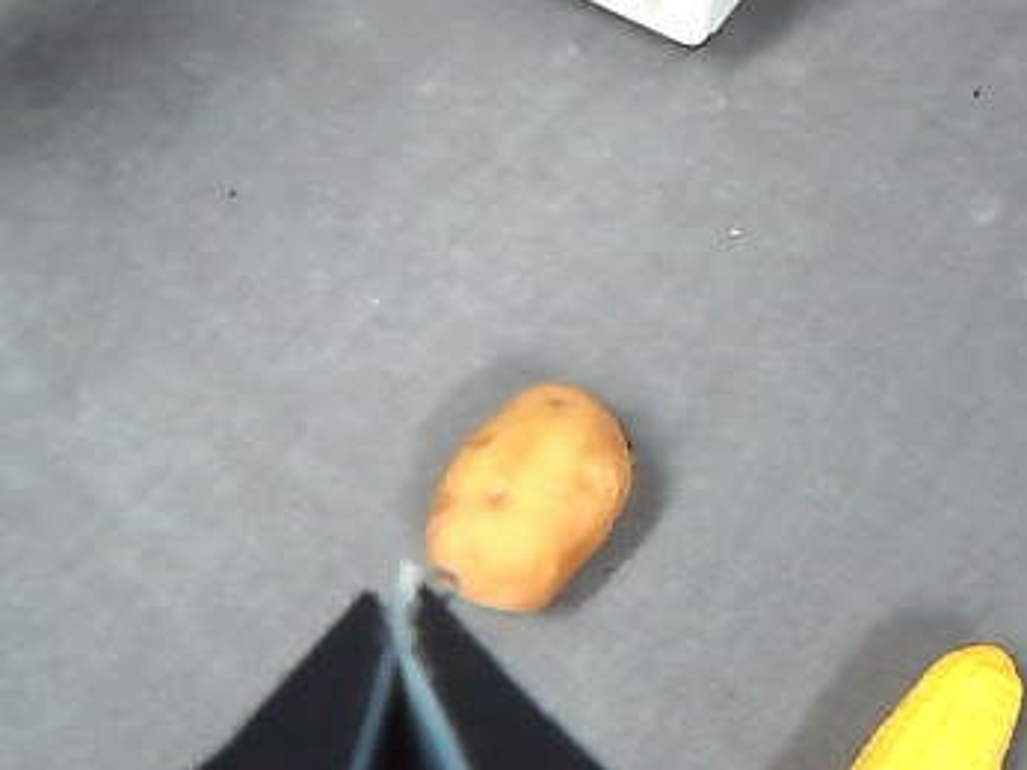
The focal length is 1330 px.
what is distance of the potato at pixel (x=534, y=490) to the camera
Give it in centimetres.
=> It's roughly 47.1cm from the lens.
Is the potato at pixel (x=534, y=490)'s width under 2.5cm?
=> No
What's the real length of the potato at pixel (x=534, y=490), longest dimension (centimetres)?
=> I'd say 8.7cm.
